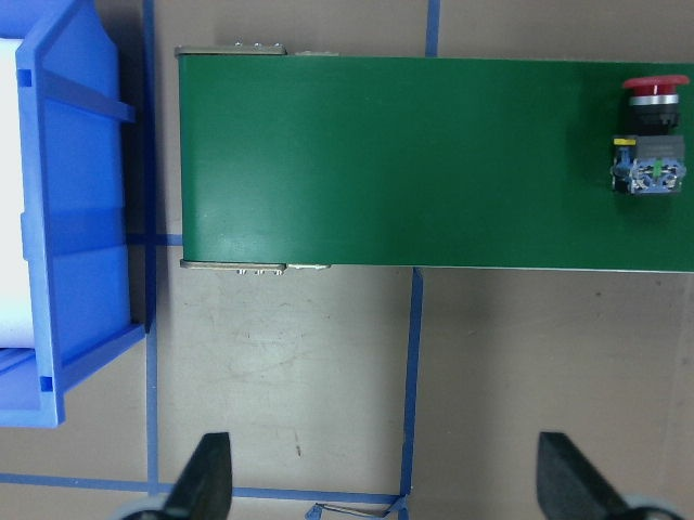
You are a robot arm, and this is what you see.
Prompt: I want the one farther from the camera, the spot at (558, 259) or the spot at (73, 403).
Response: spot at (73, 403)

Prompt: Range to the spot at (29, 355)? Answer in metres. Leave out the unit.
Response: 0.421

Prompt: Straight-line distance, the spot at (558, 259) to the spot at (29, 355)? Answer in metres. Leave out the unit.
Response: 0.434

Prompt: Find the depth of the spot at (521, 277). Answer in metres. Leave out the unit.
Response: 0.445

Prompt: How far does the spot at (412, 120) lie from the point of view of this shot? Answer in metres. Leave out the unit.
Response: 0.363

